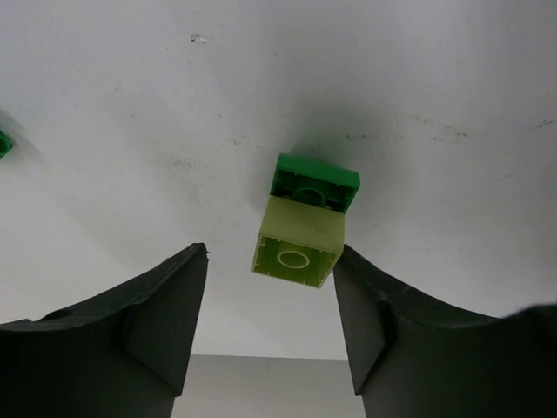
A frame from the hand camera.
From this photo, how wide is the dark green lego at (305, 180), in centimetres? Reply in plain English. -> The width across the dark green lego at (305, 180) works out to 1.7 cm.
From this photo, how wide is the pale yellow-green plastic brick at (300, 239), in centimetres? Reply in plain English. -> The width across the pale yellow-green plastic brick at (300, 239) works out to 3.0 cm.
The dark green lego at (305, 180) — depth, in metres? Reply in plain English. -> Seen from the camera, the dark green lego at (305, 180) lies at a depth of 0.129 m.
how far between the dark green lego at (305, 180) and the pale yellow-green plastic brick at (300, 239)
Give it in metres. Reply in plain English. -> distance from the dark green lego at (305, 180) to the pale yellow-green plastic brick at (300, 239) is roughly 0.023 m
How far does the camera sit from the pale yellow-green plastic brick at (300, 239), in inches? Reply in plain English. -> Relative to the camera, the pale yellow-green plastic brick at (300, 239) sits at a depth of 4.7 in.
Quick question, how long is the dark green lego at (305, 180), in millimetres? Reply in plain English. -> A ruler laid along the dark green lego at (305, 180) would read about 31 mm.
